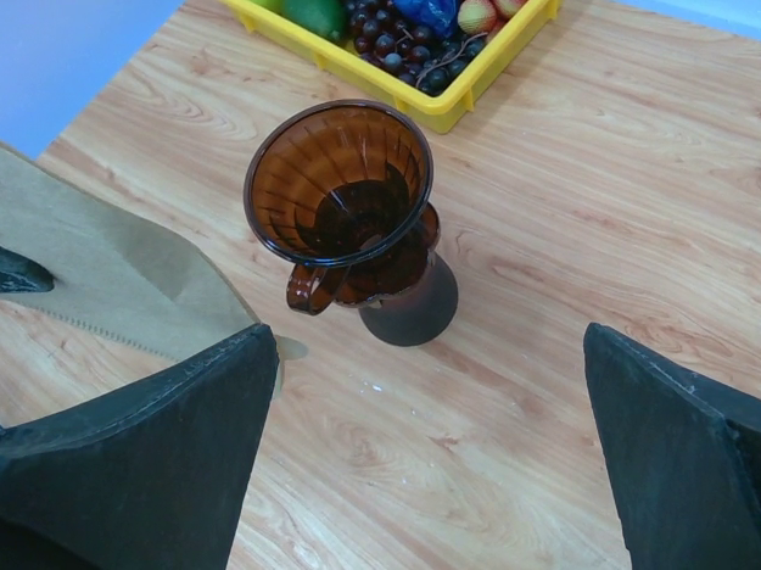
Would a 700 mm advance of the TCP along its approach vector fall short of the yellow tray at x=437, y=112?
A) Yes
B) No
B
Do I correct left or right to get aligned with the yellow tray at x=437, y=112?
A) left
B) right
B
